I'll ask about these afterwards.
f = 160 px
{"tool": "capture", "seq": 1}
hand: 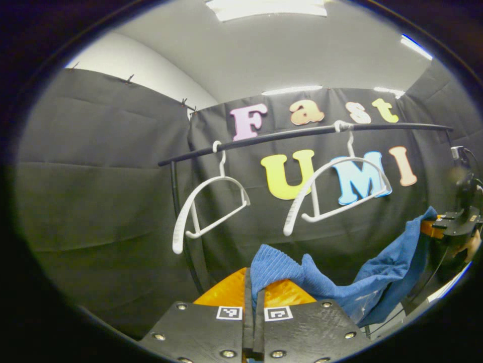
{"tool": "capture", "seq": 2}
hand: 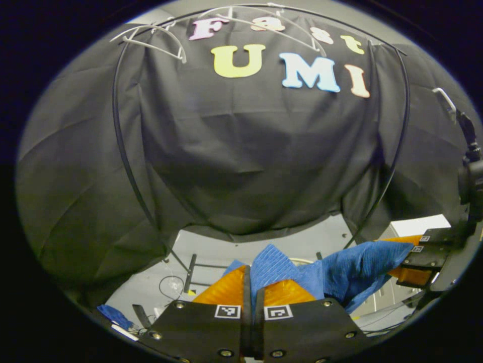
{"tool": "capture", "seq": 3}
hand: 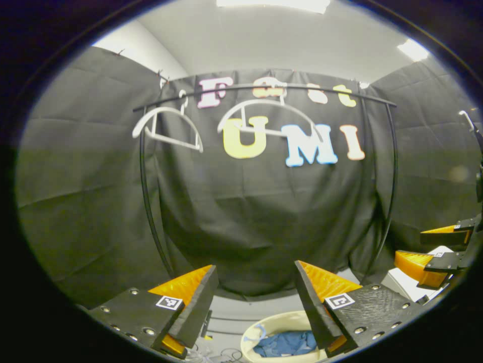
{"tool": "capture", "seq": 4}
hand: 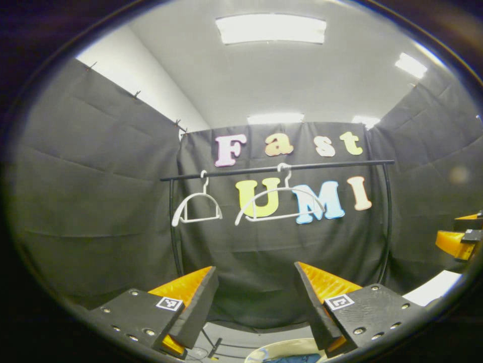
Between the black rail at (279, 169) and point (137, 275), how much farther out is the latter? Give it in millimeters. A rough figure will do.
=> 153
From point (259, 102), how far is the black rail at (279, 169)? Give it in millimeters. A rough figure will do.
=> 2524
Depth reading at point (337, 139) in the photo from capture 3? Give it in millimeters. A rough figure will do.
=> 934
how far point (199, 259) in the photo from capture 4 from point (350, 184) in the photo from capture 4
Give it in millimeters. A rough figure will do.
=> 1274
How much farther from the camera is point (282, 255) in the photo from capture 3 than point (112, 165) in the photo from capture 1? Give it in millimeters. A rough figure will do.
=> 338
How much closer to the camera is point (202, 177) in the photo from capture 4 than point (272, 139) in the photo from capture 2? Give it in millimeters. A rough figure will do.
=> 227
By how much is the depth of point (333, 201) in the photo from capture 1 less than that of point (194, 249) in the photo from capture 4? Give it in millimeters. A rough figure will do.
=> 280
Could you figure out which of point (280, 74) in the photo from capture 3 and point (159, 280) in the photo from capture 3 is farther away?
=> point (280, 74) in the photo from capture 3
